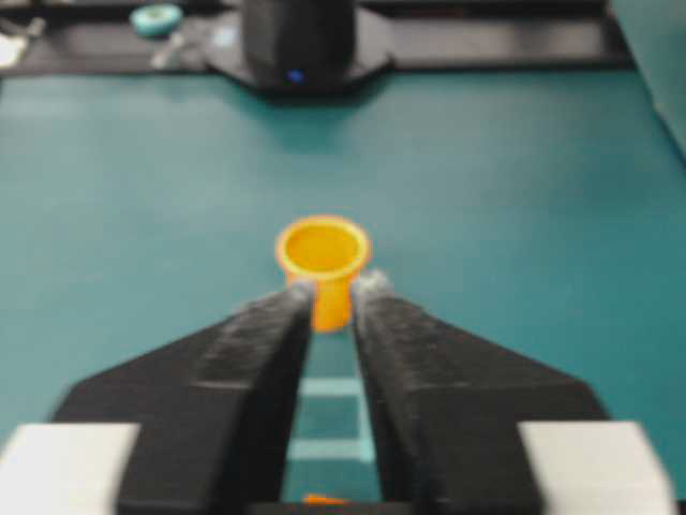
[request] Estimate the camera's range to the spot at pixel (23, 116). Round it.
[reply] 26in
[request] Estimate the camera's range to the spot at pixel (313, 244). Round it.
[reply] 19in
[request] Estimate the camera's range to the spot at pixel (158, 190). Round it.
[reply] 23in
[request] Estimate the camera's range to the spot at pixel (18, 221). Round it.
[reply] 22in
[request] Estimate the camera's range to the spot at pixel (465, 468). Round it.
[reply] 3in
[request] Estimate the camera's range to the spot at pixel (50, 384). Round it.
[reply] 18in
